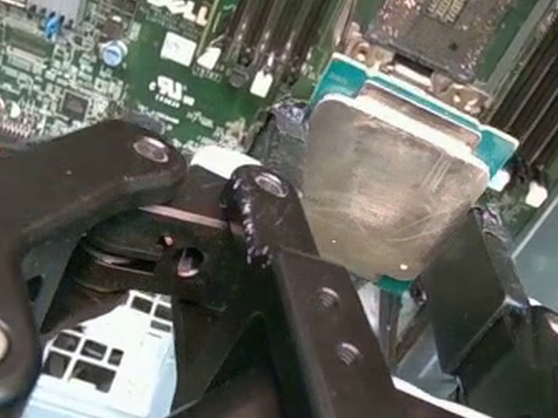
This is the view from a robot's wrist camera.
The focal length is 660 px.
Does the cpu at (399, 176) lie farther from the camera than pixel (500, 360)?
A: No
B: Yes
B

From where this photo was taken, how far away is pixel (146, 251)?
A: 2.5 cm
B: 10.4 cm
C: 5.1 cm
D: 21.4 cm
B

Which is the more distant of pixel (537, 292) and pixel (298, 349)?
A: pixel (537, 292)
B: pixel (298, 349)
A

please estimate depth for pixel (100, 108)
A: 30.9 cm
B: 54.7 cm
C: 17.5 cm
A

Out of pixel (494, 252) and pixel (55, 34), which one is the farther away?
A: pixel (494, 252)
B: pixel (55, 34)
B

Estimate, in the real 3D scene, the distance from pixel (500, 360) to the cpu at (399, 176).
A: 9.2 cm
B: 4.7 cm
B

